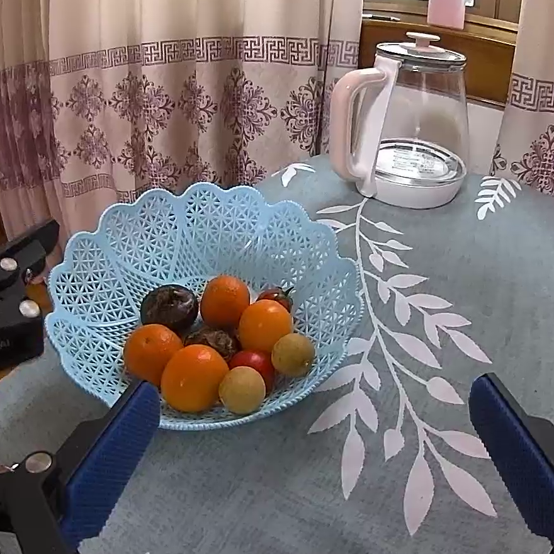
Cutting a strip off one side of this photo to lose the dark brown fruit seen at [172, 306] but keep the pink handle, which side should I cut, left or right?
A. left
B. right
A.

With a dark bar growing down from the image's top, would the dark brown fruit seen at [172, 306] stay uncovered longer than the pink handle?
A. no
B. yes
B.

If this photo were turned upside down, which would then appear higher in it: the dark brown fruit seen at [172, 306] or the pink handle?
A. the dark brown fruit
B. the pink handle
A.

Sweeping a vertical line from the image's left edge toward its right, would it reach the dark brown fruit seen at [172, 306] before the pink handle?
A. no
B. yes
B.

